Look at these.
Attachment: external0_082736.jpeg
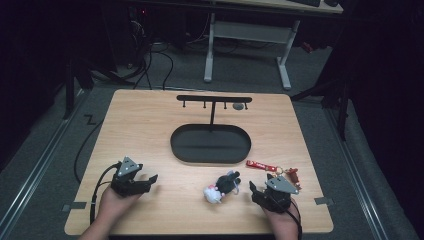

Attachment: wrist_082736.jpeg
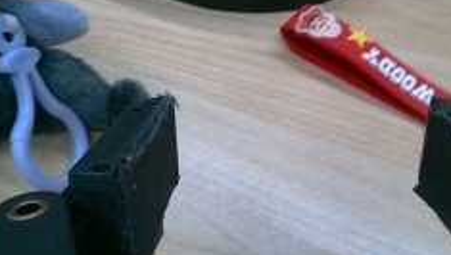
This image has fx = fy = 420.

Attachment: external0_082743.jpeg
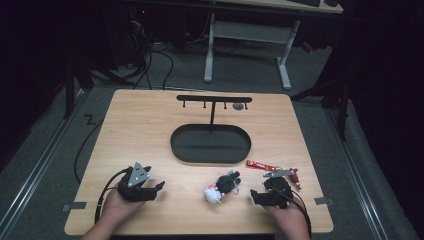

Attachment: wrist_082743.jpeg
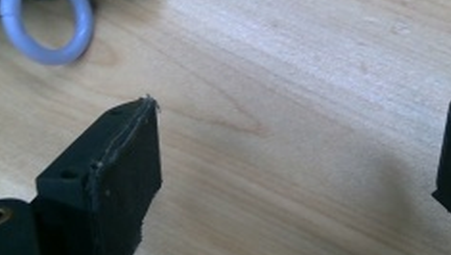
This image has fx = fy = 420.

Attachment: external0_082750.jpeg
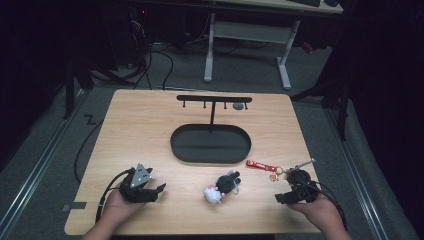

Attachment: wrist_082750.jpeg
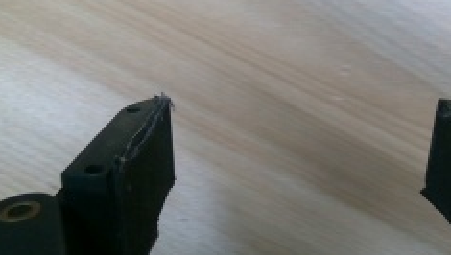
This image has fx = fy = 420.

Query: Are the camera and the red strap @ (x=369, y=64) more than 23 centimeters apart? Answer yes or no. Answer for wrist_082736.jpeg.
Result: no
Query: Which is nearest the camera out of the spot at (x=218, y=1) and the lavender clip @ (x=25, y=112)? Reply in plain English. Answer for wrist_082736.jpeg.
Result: Between the lavender clip @ (x=25, y=112) and the spot at (x=218, y=1), the nearer to the camera turns out to be the lavender clip @ (x=25, y=112).
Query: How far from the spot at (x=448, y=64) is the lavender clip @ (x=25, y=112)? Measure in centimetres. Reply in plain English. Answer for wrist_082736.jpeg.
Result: distance from the lavender clip @ (x=25, y=112) to the spot at (x=448, y=64) is roughly 16.4 centimeters
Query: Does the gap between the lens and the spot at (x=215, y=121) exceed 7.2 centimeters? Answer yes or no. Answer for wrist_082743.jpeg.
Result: yes
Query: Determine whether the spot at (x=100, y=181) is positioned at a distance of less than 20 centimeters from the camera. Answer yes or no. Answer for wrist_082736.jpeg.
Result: yes
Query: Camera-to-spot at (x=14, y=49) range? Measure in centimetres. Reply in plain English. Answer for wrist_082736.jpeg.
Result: Seen from the camera, the spot at (x=14, y=49) lies at a depth of 11.9 centimeters.
